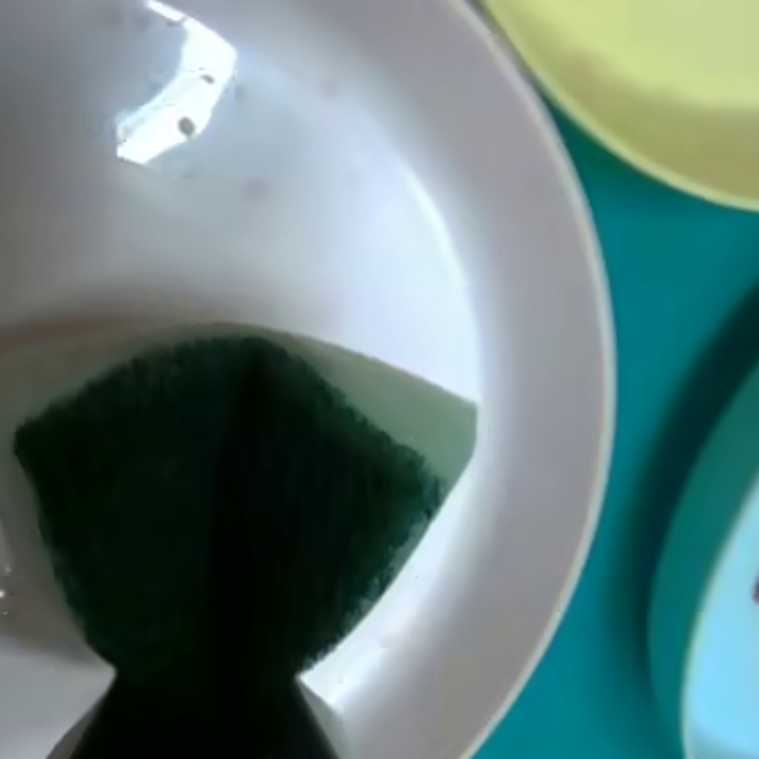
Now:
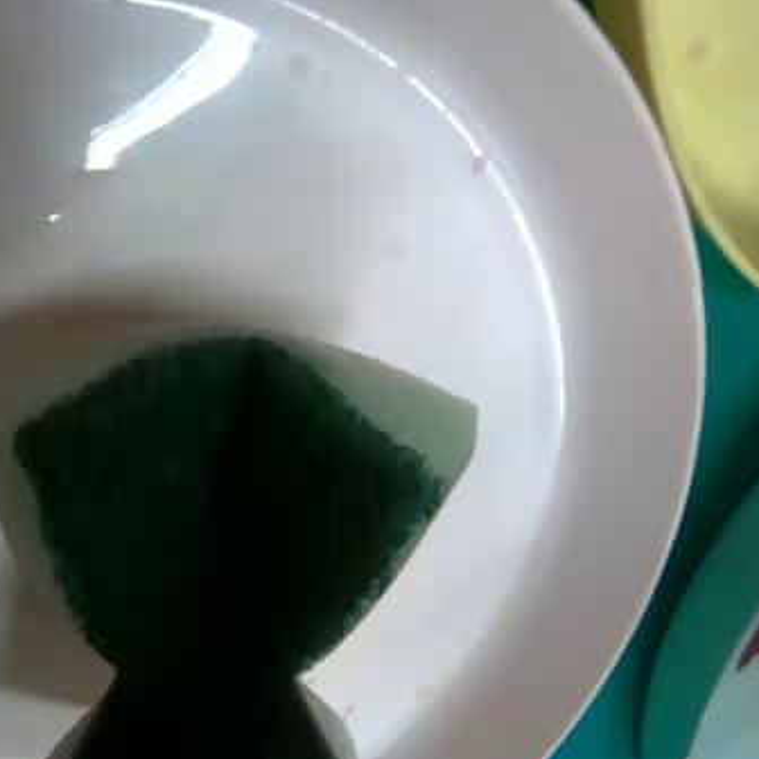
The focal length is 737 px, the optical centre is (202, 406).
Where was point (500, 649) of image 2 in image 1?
[458, 593]
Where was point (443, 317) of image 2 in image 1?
[328, 251]
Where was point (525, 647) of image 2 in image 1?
[482, 588]
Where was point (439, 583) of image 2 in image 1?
hidden
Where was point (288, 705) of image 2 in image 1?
on the gripper
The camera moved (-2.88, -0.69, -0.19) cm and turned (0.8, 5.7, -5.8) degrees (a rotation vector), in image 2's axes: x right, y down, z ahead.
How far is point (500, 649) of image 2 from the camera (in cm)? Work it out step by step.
In image 1: (458, 593)
Lens distortion: small
Without the rotation = (458, 593) rotated by (-0.8, -5.7, 5.8) degrees = (359, 619)
Disparity in x = 359 - 500 = -141 px
Pixels from centre = 359 - 202 = 157 px
Depth = (focal length * move right - pixels from centre * move ahead) / disparity = (737 * (-2.88) - 157 * (-0.19)) / (-141) = (-2122.56 - (-29.83)) / (-141) = -2092.73 / (-141) = 14.8 cm
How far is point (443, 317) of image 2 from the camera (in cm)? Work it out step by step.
In image 1: (328, 251)
Lens distortion: small
Without the rotation = (328, 251) rotated by (-0.8, -5.7, 5.8) degrees = (268, 273)
Disparity in x = 268 - 443 = -175 px
Pixels from centre = 268 - 202 = 66 px
Depth = (focal length * move right - pixels from centre * move ahead) / disparity = (737 * (-2.88) - 66 * (-0.19)) / (-175) = (-2122.56 - (-12.54)) / (-175) = -2110.02 / (-175) = 12.1 cm
